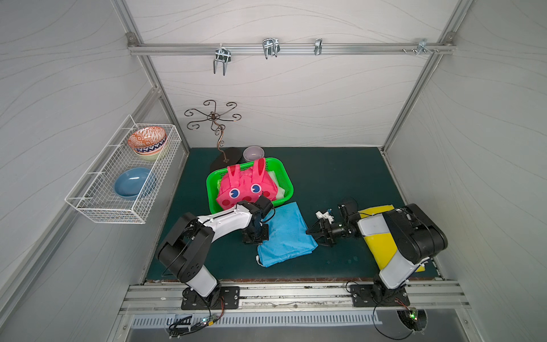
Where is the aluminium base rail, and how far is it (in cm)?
(141, 298), 76.4 cm
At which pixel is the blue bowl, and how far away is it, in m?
(128, 183), 0.673 m
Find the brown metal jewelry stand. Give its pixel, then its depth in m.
(214, 118), 0.923 m
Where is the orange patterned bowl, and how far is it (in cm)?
(146, 140), 74.7 cm
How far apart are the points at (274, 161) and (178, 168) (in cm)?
56.5
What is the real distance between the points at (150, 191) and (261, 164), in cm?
50.8
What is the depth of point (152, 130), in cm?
74.8
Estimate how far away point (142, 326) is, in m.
0.704
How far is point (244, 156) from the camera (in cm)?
112.6
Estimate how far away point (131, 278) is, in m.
0.791
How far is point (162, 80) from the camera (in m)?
0.935
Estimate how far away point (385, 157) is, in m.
1.257
